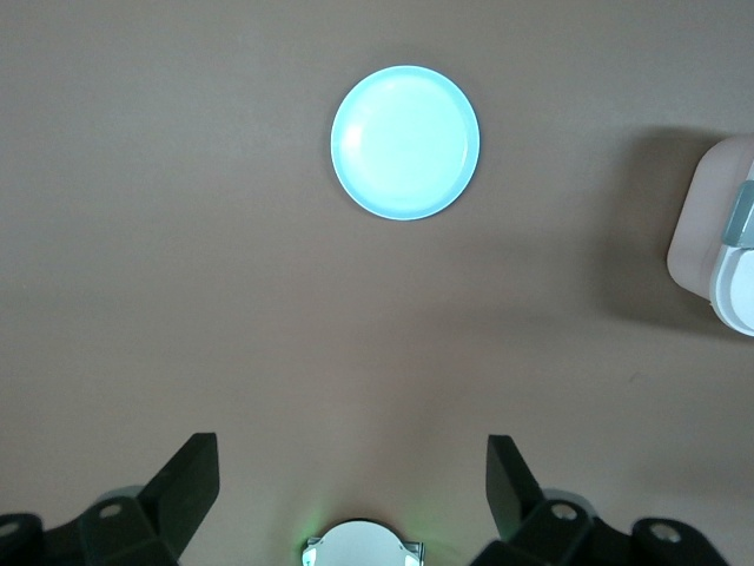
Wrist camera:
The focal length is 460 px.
How wide should I open the fingers to get around the blue plate?
A) 0.669 m
B) 0.351 m
C) 0.184 m
C
what is distance of the blue plate to the camera
A) 0.983 m
B) 0.199 m
C) 0.339 m
D) 0.577 m
D
